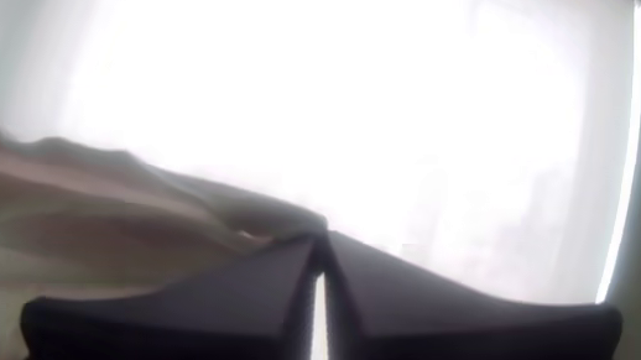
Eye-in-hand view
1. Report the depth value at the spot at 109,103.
65.2 centimetres
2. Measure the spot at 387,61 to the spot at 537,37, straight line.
27.0 centimetres
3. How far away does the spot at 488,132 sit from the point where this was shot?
63.3 centimetres
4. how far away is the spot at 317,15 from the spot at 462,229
40.7 centimetres
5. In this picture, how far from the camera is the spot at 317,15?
63.1 centimetres
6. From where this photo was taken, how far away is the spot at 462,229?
64.1 centimetres
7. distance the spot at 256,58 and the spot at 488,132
38.3 centimetres
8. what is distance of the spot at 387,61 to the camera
63.1 centimetres
